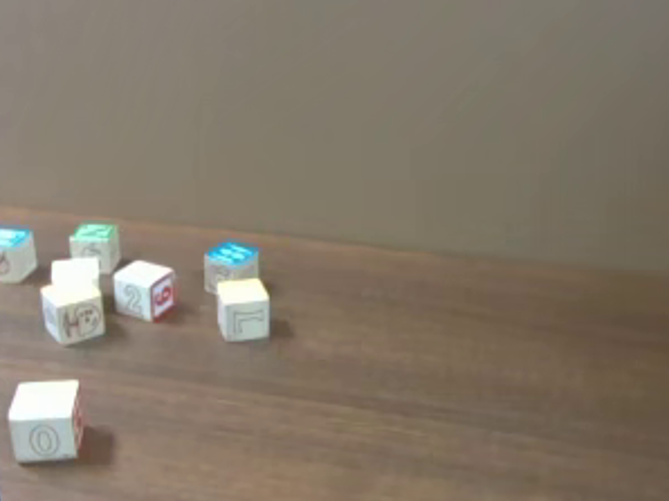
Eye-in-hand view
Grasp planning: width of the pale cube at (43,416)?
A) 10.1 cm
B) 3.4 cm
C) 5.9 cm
B)
